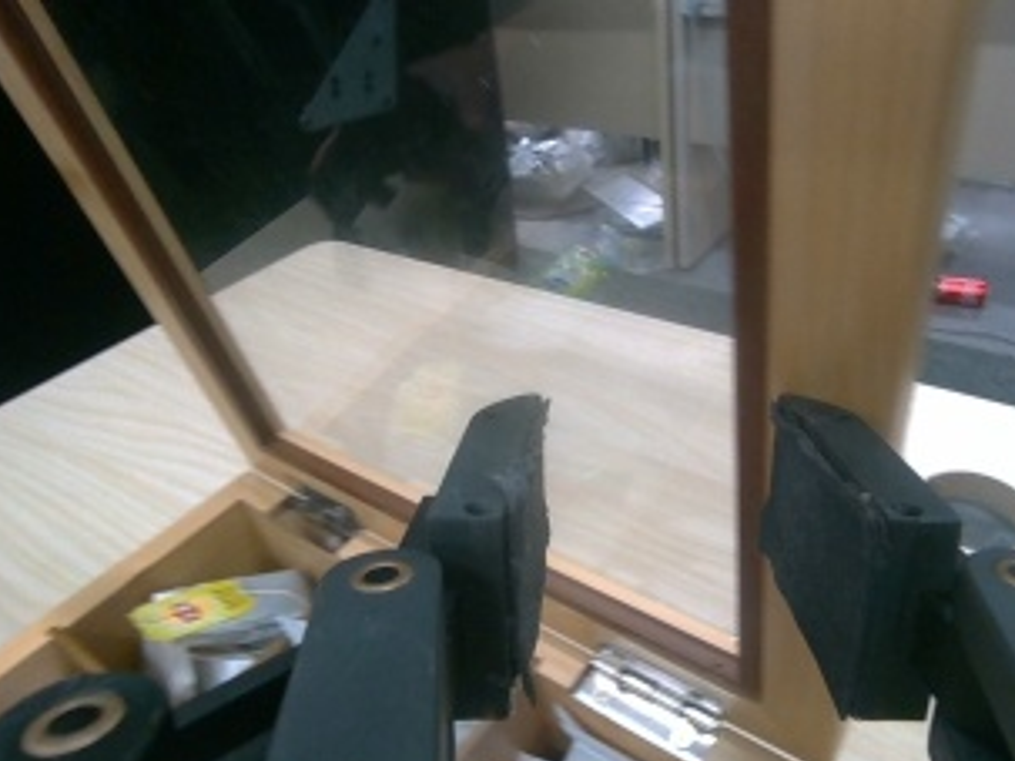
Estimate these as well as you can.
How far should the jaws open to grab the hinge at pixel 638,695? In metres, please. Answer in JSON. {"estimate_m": 0.016}
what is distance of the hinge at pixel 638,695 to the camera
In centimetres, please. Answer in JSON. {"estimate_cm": 19.2}
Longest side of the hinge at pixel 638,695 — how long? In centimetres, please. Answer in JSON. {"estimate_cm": 3.9}
